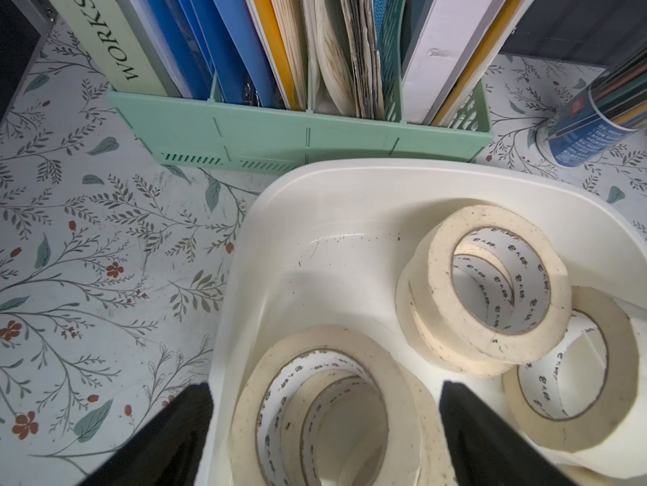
> Which side is the mint-green file holder near [210, 134] on compared to the tape roll near [623, 434] in the image, right or left?
left
> Gripper should back off from the tape roll near [623, 434]. Down or up in the image?
up
> On screen, must the tape roll near [623, 434] move down or up to reach the mint-green file holder near [210, 134]?
up
